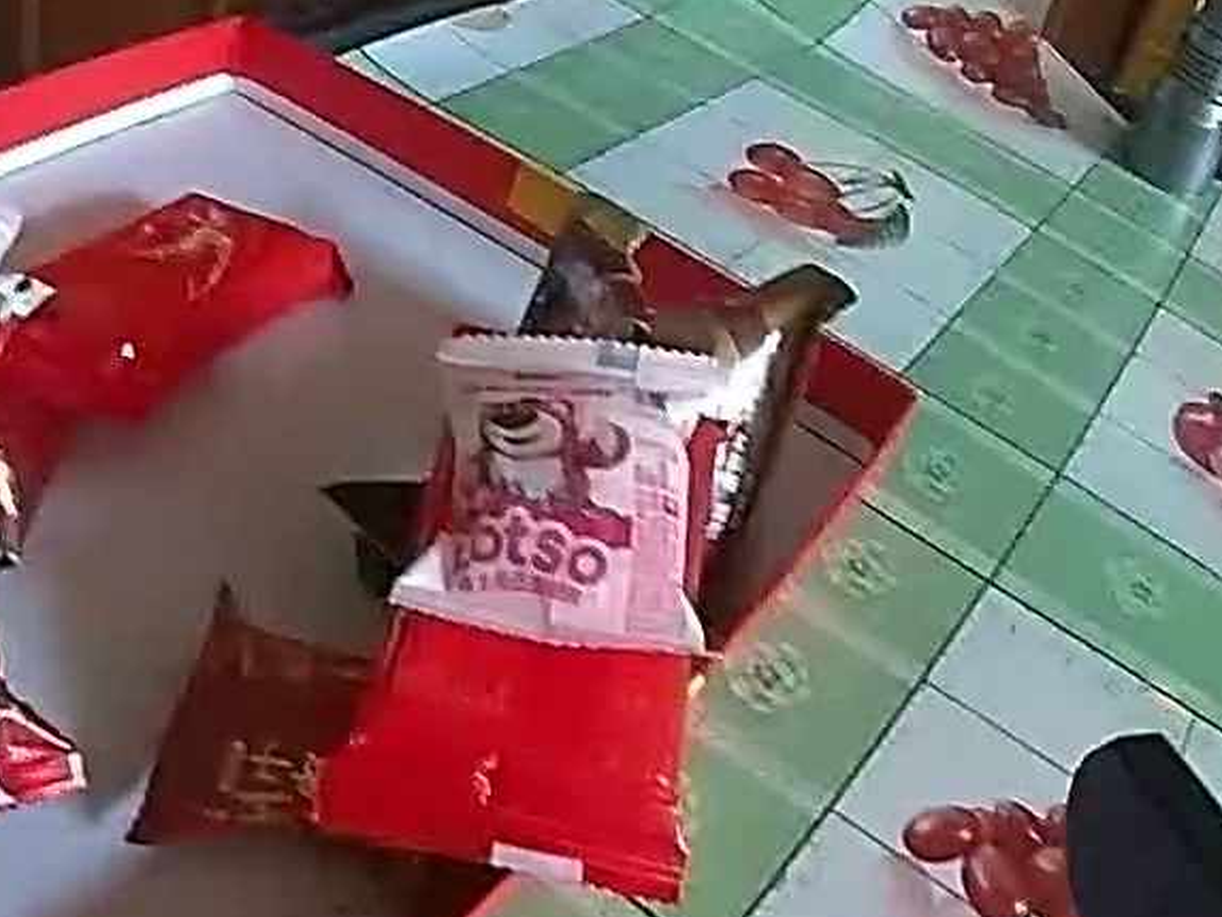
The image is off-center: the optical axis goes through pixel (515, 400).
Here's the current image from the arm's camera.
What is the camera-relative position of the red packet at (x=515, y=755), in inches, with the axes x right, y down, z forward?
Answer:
(0.1, 2.5, 8.4)
